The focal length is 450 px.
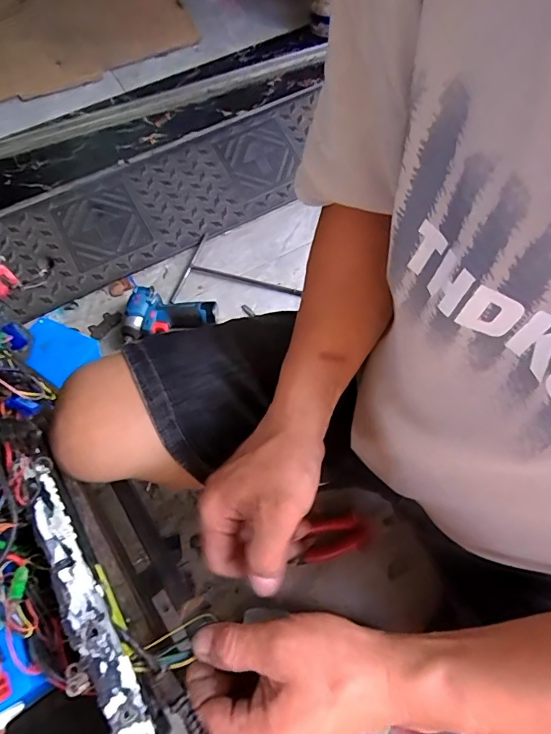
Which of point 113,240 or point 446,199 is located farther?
point 113,240

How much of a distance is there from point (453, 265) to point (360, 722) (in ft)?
0.880

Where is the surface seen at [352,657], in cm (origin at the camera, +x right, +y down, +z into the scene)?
(4.6, 17.3, 27.3)

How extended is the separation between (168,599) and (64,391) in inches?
18.13

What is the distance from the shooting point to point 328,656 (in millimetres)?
272

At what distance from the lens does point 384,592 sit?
0.695 m

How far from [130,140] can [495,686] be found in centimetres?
121.3

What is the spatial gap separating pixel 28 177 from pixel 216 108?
19.29 inches

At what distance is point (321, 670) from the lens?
26.8 centimetres

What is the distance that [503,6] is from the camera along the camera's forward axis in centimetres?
18.5

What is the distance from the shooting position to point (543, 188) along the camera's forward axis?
0.642 ft

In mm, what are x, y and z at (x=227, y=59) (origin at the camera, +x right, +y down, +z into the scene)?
(-137, -874, 1273)

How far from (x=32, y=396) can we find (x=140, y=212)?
2.611 feet

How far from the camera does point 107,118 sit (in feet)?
3.765

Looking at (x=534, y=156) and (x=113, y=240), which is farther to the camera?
(x=113, y=240)

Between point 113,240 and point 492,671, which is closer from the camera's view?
point 492,671

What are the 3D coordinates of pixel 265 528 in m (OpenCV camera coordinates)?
(-0.007, 0.106, 0.298)

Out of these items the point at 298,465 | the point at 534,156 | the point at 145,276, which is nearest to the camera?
the point at 534,156

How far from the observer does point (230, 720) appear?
27.2 centimetres

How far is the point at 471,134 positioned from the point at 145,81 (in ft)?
4.116

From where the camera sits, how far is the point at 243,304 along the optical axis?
954 mm

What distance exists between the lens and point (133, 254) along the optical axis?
100.7 centimetres

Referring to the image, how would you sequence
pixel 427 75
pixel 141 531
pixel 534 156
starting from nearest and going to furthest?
pixel 534 156 → pixel 427 75 → pixel 141 531
